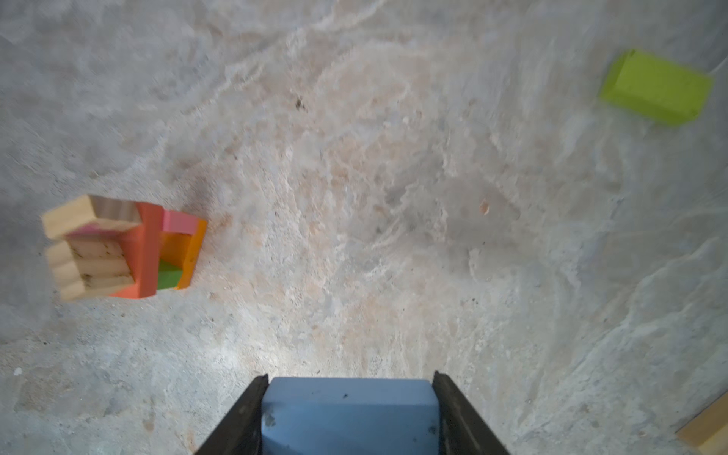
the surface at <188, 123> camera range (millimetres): 230
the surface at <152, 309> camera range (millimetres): 231
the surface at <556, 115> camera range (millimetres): 205
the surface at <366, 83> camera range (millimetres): 218
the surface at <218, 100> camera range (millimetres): 228
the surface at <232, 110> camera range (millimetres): 227
